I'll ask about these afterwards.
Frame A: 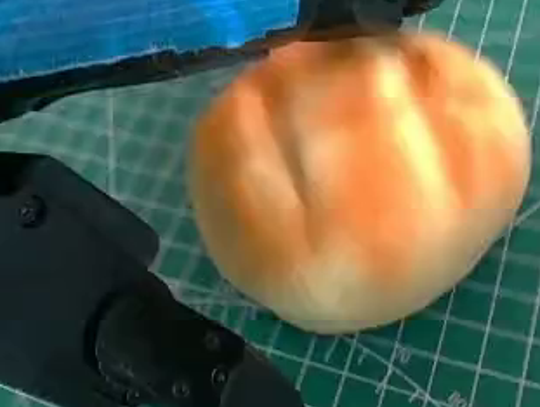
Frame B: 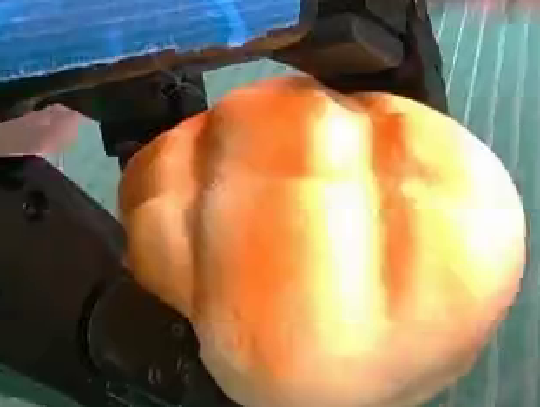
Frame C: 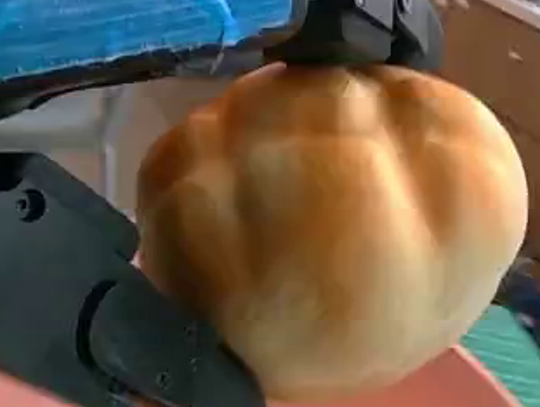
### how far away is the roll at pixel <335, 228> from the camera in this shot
11.6 cm.

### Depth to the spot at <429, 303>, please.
12.2 cm.

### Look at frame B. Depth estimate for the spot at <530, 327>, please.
19.0 cm.

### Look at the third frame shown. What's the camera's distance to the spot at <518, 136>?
185.9 cm.

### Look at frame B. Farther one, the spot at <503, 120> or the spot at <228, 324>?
The spot at <503, 120>.

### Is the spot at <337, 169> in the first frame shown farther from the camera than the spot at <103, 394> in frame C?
Yep.

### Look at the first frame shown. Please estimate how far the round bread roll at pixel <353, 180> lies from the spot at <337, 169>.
0.4 cm.

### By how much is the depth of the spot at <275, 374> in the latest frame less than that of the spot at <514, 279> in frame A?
3.6 cm.

